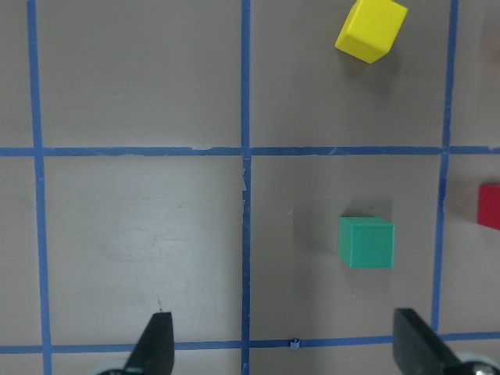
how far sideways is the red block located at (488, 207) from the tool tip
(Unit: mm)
right by 270 mm

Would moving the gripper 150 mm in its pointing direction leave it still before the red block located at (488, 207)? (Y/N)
Y

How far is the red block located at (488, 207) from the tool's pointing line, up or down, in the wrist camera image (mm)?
up by 7 mm

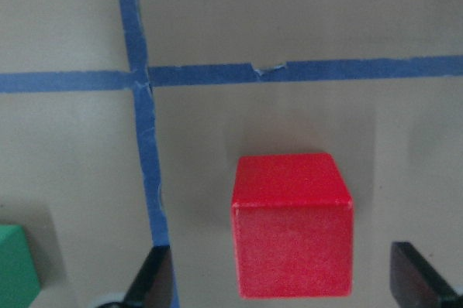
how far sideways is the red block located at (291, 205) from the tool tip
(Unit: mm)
right by 4 mm

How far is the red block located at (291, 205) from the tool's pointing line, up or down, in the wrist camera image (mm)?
up by 26 mm

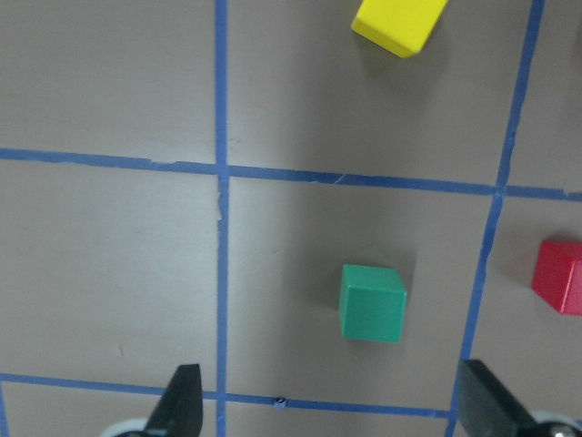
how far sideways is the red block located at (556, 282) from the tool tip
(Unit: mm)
right by 229 mm

